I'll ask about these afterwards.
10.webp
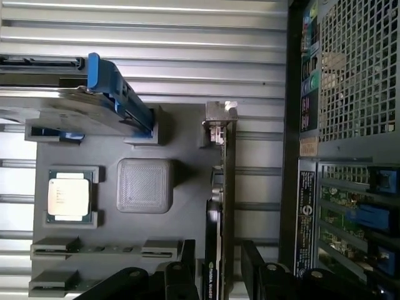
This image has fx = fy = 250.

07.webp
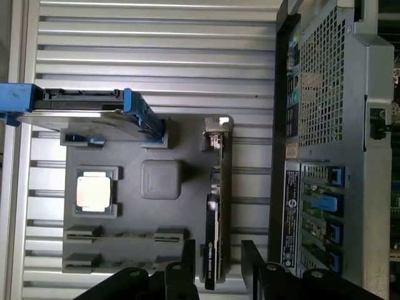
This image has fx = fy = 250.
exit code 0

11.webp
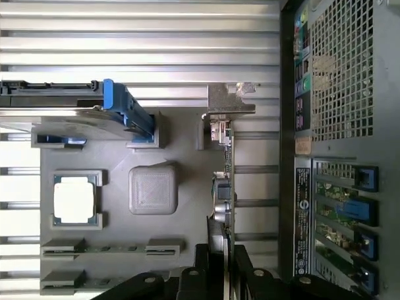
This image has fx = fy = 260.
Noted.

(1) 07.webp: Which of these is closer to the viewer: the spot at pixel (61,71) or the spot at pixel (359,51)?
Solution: spot at pixel (359,51)
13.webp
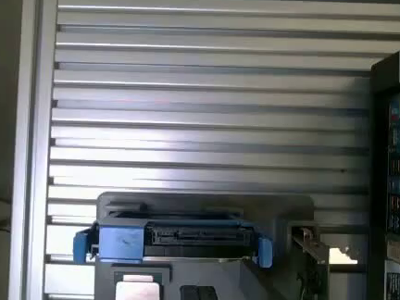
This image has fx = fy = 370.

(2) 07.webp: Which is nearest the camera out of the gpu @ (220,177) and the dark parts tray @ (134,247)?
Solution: gpu
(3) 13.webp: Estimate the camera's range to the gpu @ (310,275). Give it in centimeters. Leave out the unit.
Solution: 32.3
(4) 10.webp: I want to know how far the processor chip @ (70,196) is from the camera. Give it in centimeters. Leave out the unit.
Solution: 25.0
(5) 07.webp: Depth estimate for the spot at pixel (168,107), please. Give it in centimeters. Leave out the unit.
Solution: 33.0
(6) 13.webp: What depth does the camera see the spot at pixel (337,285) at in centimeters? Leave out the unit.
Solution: 37.8
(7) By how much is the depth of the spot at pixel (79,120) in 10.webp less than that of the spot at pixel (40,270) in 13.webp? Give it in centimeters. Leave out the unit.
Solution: 17.3
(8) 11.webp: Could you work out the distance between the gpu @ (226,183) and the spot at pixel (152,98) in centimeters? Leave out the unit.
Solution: 18.8
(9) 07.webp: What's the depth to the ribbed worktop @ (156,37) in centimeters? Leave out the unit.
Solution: 33.3
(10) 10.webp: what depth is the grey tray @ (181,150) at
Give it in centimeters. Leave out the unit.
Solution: 27.0
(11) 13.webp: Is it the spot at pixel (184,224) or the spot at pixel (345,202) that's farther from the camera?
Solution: spot at pixel (345,202)
